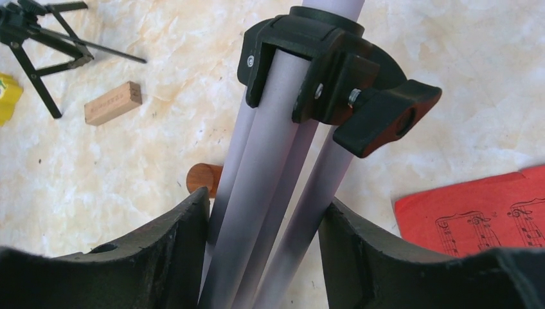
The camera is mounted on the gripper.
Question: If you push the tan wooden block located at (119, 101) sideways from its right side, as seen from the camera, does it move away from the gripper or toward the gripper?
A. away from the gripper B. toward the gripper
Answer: A

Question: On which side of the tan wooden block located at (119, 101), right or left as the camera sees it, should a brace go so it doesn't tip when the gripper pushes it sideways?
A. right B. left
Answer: B

